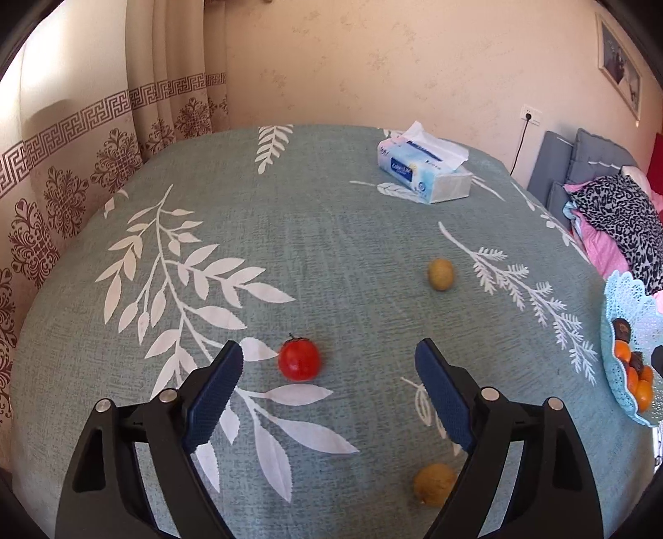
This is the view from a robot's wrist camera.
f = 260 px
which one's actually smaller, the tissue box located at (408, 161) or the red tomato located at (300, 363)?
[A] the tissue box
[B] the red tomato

B

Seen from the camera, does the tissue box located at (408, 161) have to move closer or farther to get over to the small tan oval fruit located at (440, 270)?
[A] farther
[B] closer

B

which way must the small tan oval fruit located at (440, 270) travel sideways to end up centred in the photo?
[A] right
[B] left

B

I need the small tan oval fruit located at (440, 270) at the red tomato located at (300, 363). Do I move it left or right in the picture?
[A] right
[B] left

B

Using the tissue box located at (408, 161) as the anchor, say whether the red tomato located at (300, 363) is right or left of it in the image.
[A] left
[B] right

A

